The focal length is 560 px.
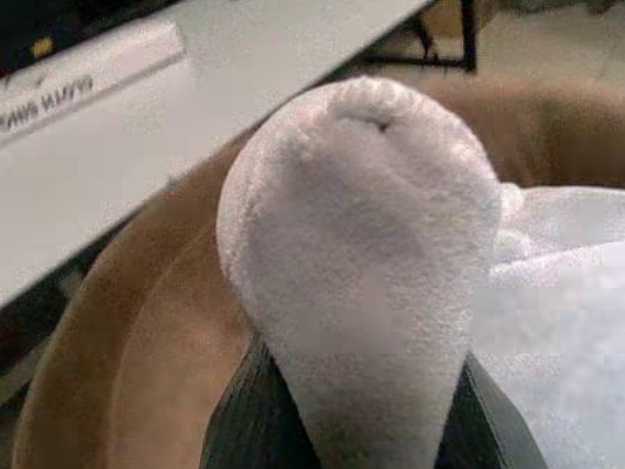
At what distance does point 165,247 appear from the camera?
0.551 m

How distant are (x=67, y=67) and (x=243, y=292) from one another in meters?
0.991

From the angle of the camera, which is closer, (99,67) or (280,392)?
(280,392)

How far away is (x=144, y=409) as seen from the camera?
45.7cm

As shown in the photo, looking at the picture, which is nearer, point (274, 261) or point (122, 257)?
point (274, 261)

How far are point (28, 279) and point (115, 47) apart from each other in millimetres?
541

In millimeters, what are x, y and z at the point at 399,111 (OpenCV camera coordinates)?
(9, -13, 59)

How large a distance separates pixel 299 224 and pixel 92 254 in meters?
0.571

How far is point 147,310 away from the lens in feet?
1.680

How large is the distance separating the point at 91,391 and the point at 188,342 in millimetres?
93

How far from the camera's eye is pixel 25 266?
0.572 m

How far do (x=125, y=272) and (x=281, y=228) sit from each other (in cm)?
50.9

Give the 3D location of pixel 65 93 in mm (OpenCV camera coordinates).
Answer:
(-400, -226, 901)

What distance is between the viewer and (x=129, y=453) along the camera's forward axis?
1.411ft

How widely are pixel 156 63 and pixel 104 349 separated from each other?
643 millimetres

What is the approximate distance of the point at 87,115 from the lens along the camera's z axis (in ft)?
2.893

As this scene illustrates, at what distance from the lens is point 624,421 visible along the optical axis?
0.091 m

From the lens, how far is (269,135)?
68mm

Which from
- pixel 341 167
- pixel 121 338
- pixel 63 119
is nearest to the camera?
pixel 341 167

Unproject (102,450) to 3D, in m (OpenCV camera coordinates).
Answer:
(-0.164, 0.168, 0.428)

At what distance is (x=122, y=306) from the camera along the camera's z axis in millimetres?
513

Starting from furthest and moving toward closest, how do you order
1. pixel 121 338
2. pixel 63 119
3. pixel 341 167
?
pixel 63 119 > pixel 121 338 > pixel 341 167

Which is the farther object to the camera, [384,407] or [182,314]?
[182,314]
